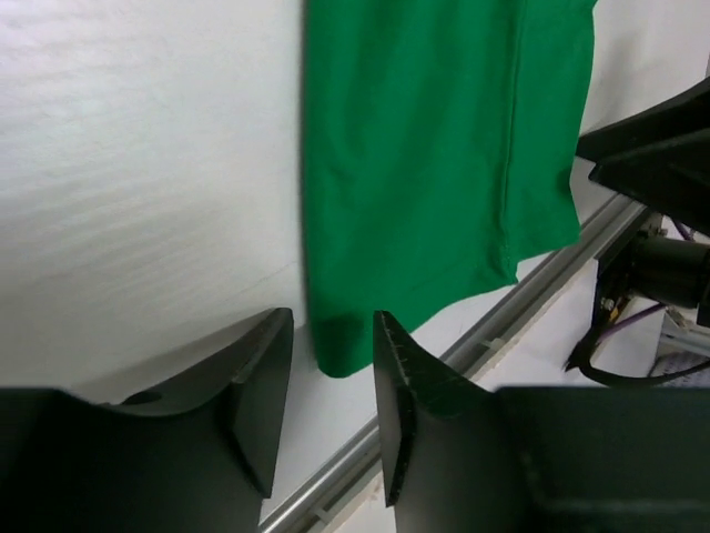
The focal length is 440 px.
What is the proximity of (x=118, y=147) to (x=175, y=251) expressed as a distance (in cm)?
3.0

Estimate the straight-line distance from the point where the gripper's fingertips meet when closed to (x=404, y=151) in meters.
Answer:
0.07

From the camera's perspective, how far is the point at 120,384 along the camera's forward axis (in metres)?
0.12

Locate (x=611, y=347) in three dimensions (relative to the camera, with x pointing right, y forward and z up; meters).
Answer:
(0.290, 0.473, -0.083)

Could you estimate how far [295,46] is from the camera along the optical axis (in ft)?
0.42

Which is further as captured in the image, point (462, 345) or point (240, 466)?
point (462, 345)

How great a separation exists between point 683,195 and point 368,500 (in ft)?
0.79

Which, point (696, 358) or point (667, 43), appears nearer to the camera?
point (667, 43)

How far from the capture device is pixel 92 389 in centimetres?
11.2

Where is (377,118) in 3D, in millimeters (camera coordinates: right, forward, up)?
(11, 154, 54)

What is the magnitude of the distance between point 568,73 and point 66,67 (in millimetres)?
251

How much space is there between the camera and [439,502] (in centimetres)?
6.1

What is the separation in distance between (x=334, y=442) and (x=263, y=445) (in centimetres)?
8.7

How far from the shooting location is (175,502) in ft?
0.20

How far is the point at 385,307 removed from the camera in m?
0.18

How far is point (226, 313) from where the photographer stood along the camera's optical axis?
135 millimetres

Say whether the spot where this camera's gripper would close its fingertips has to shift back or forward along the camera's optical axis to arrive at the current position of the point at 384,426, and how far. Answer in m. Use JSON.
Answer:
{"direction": "back", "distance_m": 0.031}

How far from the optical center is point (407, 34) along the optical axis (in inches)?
5.97

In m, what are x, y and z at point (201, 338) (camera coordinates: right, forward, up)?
(-0.044, 0.131, -0.020)

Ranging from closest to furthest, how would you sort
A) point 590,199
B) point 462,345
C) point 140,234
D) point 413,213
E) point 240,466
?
point 240,466, point 140,234, point 413,213, point 462,345, point 590,199

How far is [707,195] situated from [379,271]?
205 mm

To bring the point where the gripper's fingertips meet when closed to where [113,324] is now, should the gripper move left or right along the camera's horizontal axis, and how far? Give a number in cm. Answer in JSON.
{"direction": "left", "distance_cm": 5.5}

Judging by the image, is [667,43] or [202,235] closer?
[202,235]

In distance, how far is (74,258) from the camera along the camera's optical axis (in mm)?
102

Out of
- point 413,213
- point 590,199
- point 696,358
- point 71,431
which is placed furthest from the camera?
point 696,358

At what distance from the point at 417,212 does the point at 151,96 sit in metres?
0.11

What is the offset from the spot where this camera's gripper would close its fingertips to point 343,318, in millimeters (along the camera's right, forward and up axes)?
(4, 18, -1)
